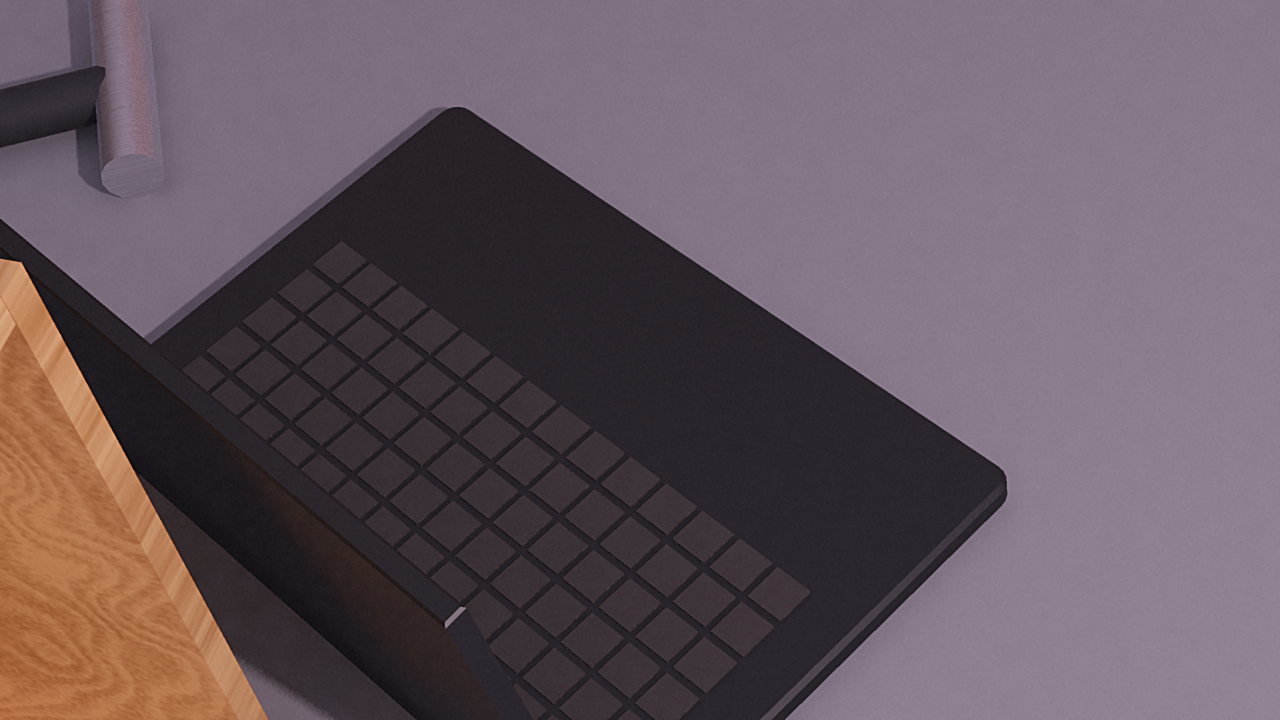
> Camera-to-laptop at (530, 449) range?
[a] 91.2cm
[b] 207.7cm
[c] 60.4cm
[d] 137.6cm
a
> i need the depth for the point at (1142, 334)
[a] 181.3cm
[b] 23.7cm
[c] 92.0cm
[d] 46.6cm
c
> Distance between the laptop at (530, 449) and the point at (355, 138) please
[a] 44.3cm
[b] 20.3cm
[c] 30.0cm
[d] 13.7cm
b
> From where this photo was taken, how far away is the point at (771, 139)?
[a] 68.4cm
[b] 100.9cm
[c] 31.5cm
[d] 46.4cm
b
